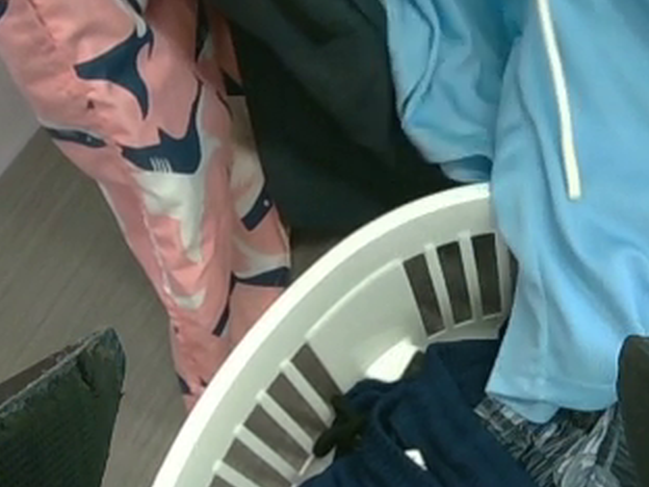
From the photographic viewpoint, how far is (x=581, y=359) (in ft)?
1.405

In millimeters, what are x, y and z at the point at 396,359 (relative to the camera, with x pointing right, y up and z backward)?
(48, -76, -539)

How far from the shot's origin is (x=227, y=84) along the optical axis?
638 millimetres

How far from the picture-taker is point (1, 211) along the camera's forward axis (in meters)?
0.747

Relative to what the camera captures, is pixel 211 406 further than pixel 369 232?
No

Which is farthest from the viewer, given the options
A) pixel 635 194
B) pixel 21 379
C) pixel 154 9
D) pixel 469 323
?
pixel 469 323

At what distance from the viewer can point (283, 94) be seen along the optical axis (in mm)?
589

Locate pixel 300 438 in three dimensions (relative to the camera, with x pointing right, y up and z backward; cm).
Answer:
(-1.4, -12.2, -51.6)

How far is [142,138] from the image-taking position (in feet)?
1.370

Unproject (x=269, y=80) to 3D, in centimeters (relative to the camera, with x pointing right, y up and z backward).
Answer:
(-3.8, 11.7, -59.0)

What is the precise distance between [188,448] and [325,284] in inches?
4.47

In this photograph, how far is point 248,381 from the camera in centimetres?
44.6

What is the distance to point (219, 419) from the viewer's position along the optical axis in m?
0.436

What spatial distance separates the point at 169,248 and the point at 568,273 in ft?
0.719

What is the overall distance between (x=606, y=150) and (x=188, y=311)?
25.5 cm

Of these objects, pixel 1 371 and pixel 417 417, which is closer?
pixel 417 417

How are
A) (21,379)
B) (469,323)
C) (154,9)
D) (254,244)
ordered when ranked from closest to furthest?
(21,379), (154,9), (469,323), (254,244)

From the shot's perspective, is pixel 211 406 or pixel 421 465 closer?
pixel 211 406

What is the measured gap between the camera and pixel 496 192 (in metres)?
0.449

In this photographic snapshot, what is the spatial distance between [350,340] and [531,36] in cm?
21.0

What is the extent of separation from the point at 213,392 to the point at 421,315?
6.32 inches

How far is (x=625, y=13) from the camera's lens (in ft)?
1.275

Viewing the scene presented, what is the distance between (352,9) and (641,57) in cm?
14.6
